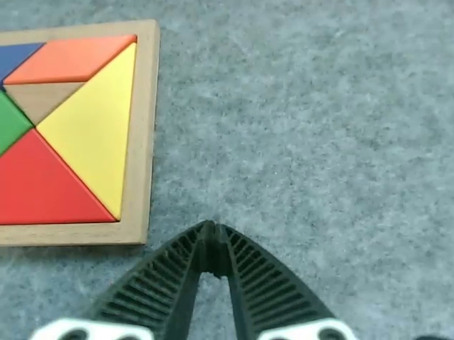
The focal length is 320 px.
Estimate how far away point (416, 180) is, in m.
0.147
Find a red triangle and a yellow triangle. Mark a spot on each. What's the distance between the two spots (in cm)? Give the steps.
Red triangle: pixel (41, 191), depth ≈ 15.2 cm
Yellow triangle: pixel (86, 129), depth ≈ 15.9 cm
Offset in the image plane ≈ 3.5 cm
Depth offset = 15.9 - 15.2 = 0.7 cm
Straight-line distance = √(offset in the image plane² + depth offset²) = √(3.5² + 0.7²) = 3.6 cm
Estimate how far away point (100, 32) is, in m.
0.177
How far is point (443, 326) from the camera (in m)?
0.130
